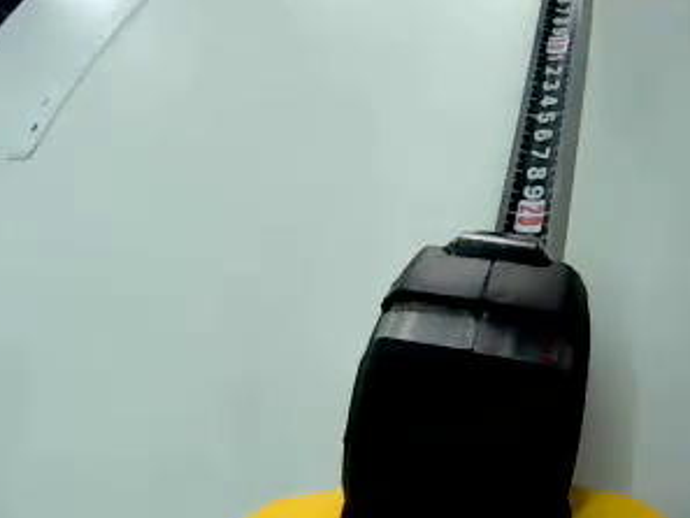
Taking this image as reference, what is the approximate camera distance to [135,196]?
278mm

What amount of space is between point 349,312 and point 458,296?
11.7 cm

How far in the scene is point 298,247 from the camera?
0.221 m

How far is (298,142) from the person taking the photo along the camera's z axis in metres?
0.252

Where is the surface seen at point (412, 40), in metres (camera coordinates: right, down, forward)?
(0.034, -0.126, 0.263)

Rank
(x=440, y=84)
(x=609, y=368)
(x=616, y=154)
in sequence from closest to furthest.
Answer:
(x=609, y=368) → (x=616, y=154) → (x=440, y=84)

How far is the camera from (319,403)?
0.599 feet

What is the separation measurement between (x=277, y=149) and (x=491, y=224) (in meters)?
0.121

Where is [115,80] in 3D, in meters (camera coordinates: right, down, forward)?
(-0.202, -0.146, 0.366)

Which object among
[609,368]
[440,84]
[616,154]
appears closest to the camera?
[609,368]

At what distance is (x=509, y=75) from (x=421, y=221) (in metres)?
0.096

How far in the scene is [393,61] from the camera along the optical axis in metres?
0.259

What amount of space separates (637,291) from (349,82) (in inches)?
7.29

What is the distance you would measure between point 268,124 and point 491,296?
8.37 inches

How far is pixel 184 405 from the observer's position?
0.658 feet

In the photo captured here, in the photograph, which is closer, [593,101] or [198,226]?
[593,101]

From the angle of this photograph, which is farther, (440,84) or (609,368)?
(440,84)

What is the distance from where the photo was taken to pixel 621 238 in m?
0.167

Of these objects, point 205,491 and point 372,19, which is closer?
point 205,491

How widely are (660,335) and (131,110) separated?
35.3cm

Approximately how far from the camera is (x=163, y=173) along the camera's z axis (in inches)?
10.96

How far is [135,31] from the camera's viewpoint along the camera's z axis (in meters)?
0.404

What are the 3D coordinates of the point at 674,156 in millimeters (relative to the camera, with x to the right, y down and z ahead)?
(139, -46, 174)
